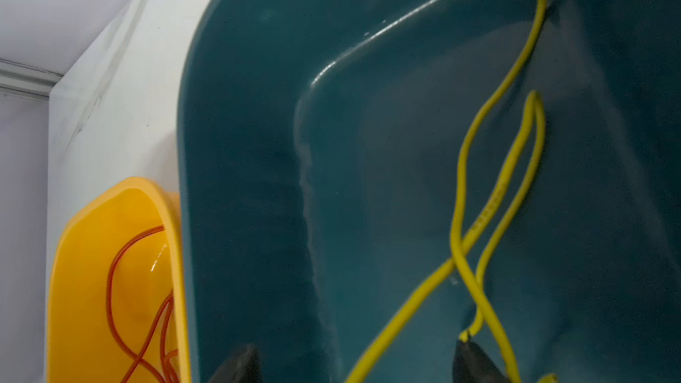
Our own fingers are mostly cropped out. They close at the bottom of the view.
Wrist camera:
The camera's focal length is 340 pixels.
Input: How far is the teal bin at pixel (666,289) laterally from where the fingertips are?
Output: Right by 9.4 cm
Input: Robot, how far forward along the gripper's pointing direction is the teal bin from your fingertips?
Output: 1.2 cm
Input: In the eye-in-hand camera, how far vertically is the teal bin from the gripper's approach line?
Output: Up by 1.2 cm
